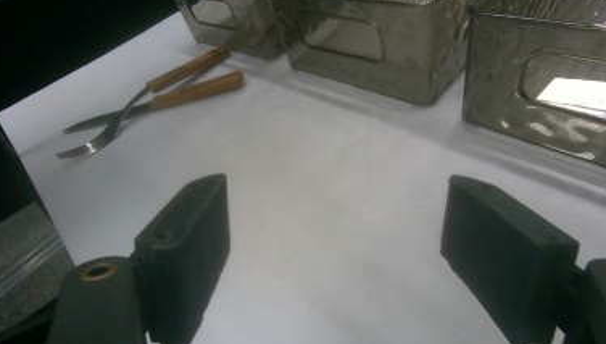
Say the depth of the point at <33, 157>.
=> About 350 millimeters from the camera.
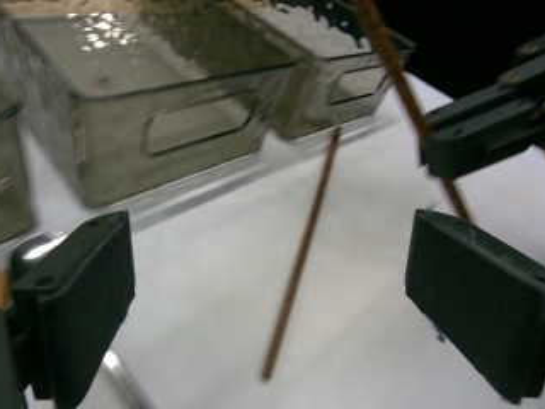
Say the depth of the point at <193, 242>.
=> About 218 millimeters from the camera.
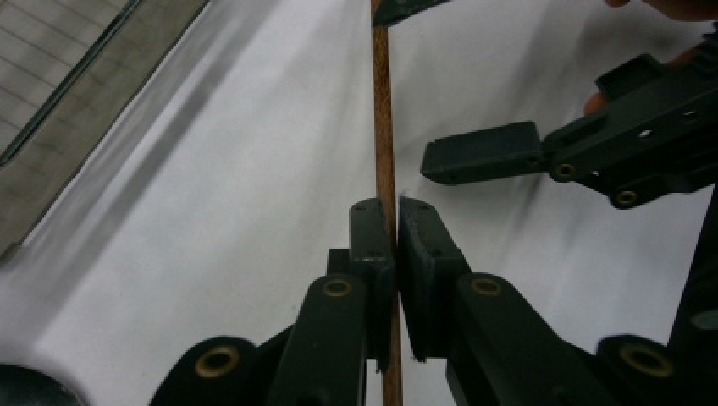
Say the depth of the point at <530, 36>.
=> About 175 millimeters from the camera.
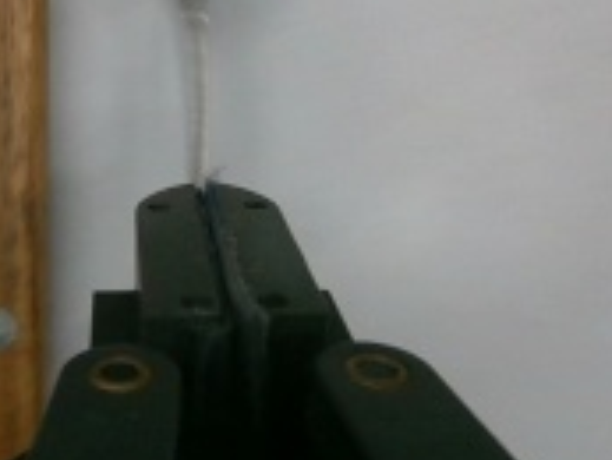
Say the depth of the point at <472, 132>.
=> About 136 millimeters from the camera.
